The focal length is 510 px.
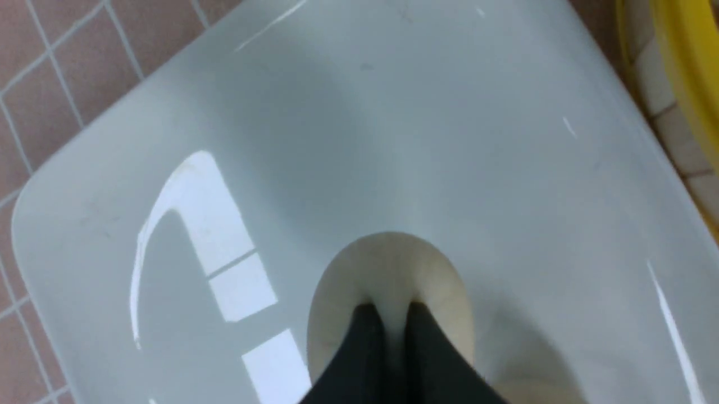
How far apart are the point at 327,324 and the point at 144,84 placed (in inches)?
6.33

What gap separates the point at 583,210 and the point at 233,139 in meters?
0.143

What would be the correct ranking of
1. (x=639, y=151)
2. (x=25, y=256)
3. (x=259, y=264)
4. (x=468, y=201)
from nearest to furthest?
(x=639, y=151), (x=468, y=201), (x=259, y=264), (x=25, y=256)

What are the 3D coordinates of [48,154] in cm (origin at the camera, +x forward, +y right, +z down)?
(25.4, -16.0, -2.8)

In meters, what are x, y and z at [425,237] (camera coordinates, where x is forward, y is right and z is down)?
(0.193, 0.021, 0.010)

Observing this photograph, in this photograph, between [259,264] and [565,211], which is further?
[259,264]

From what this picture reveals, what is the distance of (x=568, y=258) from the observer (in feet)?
0.576

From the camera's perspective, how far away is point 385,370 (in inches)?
3.96

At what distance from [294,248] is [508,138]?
95 mm

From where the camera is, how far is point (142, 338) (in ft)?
0.766

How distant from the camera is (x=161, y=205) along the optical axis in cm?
23.1

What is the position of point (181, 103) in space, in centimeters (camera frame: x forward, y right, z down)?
(22.7, -8.4, -4.8)

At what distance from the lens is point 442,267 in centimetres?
12.5

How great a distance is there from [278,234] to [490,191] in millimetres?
89

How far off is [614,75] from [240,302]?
0.168 meters

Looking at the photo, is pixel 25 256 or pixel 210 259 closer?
pixel 210 259

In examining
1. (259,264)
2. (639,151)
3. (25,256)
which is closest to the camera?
(639,151)

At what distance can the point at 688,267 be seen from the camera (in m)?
0.159

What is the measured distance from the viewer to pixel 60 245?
24.5cm

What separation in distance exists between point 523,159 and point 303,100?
9.1 centimetres

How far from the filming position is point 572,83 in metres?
0.172

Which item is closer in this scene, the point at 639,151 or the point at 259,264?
the point at 639,151

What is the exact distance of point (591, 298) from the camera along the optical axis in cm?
17.3
